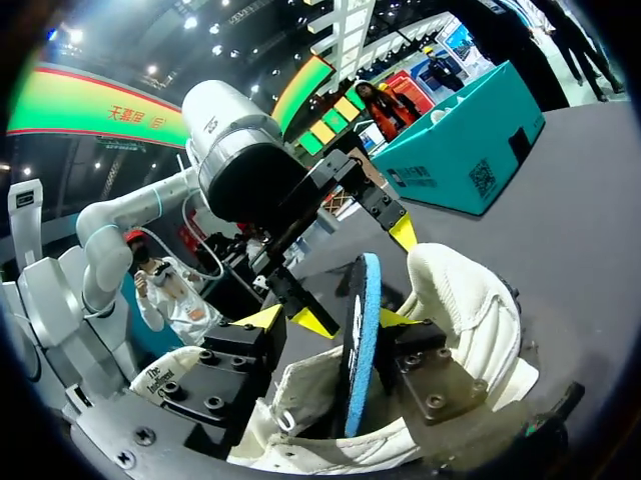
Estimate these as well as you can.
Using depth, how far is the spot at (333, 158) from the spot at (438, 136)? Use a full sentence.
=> Taking depth into account, the spot at (333, 158) and the spot at (438, 136) are 6.0 in apart.
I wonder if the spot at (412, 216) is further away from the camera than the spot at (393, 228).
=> yep
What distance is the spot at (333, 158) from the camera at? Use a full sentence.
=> The image puts the spot at (333, 158) at a depth of 6.4 in.
